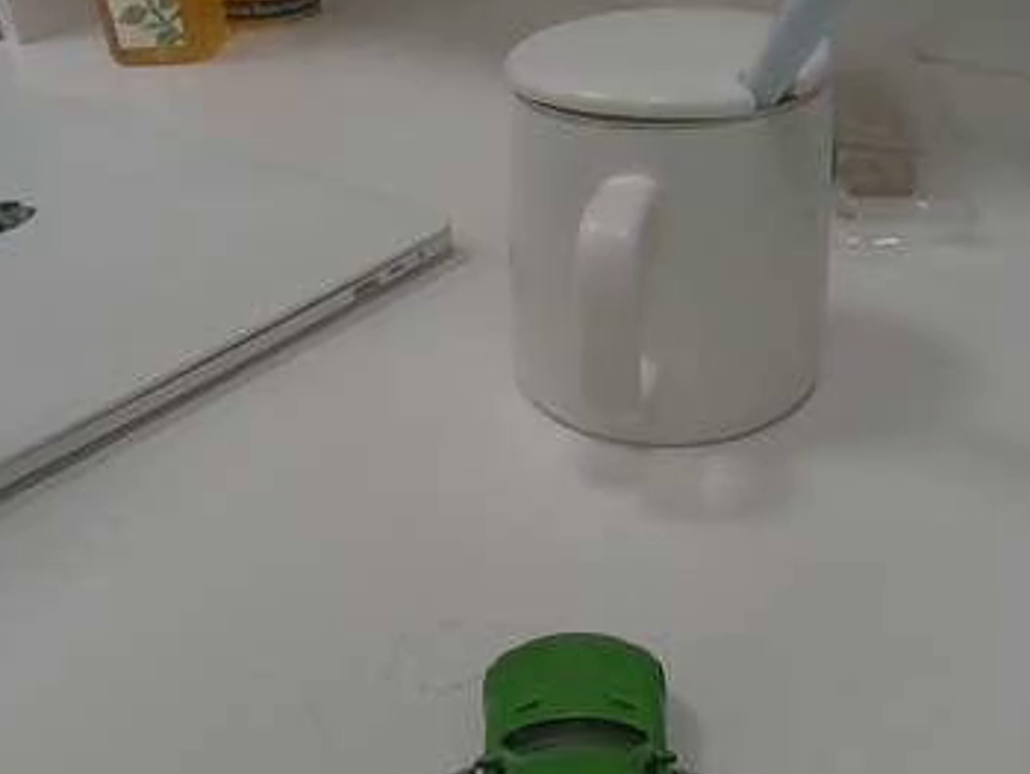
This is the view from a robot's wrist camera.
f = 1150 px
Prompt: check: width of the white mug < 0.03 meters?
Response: No.

